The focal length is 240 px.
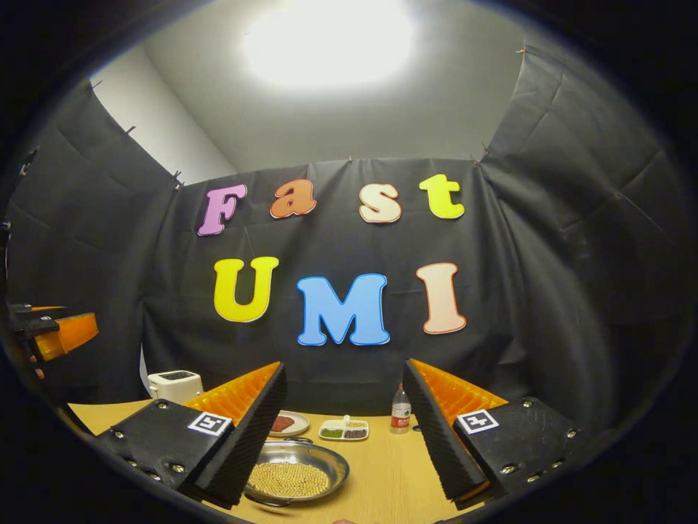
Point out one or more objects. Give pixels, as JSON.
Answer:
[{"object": "tabletop", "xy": [384, 473]}, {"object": "shallow round steel pot", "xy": [294, 473]}]

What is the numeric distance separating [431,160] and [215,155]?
2846 millimetres

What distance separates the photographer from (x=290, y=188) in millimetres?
1171

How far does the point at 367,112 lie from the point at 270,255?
230.0 centimetres

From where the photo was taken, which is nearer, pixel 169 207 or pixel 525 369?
pixel 525 369

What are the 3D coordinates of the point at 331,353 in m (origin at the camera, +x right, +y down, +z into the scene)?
(-0.067, 0.399, 0.834)

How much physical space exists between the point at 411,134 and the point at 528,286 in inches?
101.83

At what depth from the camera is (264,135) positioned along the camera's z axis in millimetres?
2466

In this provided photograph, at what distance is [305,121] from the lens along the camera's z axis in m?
2.31

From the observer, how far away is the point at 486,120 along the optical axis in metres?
1.95

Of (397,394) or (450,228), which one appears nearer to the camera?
(397,394)

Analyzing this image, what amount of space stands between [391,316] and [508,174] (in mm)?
931

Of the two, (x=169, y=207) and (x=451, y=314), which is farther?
(x=169, y=207)

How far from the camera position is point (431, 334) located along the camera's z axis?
81.0 cm

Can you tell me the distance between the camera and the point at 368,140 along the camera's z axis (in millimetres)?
2622

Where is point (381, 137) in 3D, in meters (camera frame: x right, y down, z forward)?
(0.419, -1.792, 2.546)

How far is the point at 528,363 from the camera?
2.017 ft

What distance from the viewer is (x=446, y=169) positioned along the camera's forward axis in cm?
110.6
